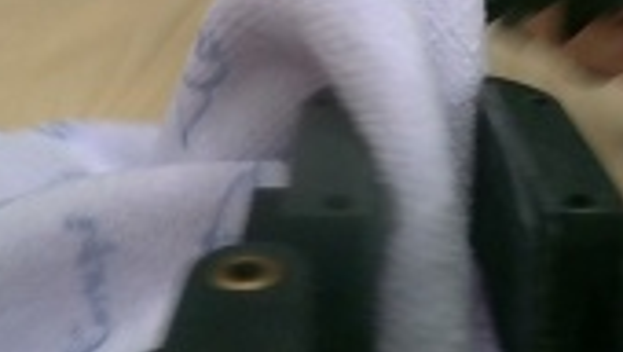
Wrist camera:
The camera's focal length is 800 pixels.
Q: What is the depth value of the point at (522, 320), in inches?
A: 3 in
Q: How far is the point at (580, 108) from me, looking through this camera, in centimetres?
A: 43 cm
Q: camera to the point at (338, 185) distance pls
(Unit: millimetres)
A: 84 mm
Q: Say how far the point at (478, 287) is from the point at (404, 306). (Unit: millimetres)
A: 10 mm
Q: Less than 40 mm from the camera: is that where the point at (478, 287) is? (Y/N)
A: N
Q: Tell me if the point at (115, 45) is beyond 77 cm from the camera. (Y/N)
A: N
